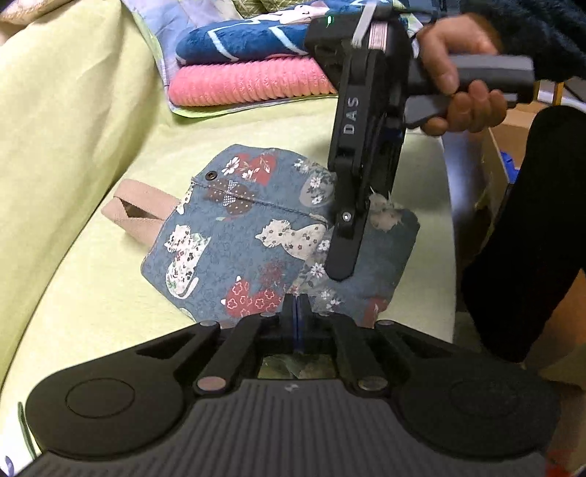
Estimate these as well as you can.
For this image, determine the depth of the spot at (496, 172). (Unit: millimeters)
About 427 millimeters.
how far between the spot at (215, 84) and the spot at (124, 241)
(Unit: millimeters)
It comes to 357 millimeters.
The spot at (222, 367) closer than 100 millimeters to the lens? (yes/no)
yes
At what distance from the camera does the spot at (144, 362) appear in millimeters?
About 63 millimeters.
is the spot at (215, 84) further away than 200 millimeters from cam
(yes/no)
yes
So how far away from us is the spot at (224, 225) in this picture in millimeters?
Maybe 215 millimeters.
Can you tell how far the spot at (279, 83) is from the camera in millimeters?
Depth: 443 millimeters.
What depth would a depth sensor at the camera report for the spot at (124, 241) in millimeters?
About 326 millimeters.
